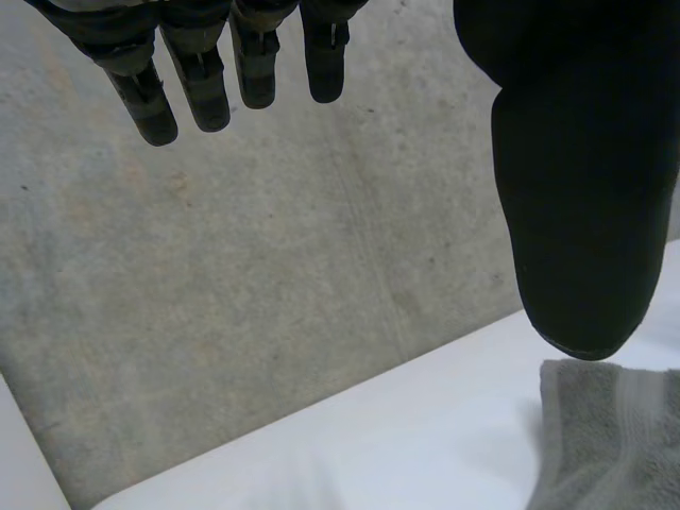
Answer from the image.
Looking at this photo, what's the depth of pixel x=402, y=41?
Answer:
686mm
distance camera pixel x=9, y=269
Answer:
576mm
Compared with pixel x=560, y=463, is pixel x=295, y=374 closer to the camera? Return a boolean.
Answer:
False
Less than 350mm between the lens and pixel x=97, y=273? Return a boolean.
Answer:
False
What's the range from the camera to pixel x=553, y=425?
Answer:
390mm
For this image, determine the depth of pixel x=203, y=475.
Answer:
603mm
From pixel x=402, y=41, how far is pixel x=295, y=374?
Answer:
577mm
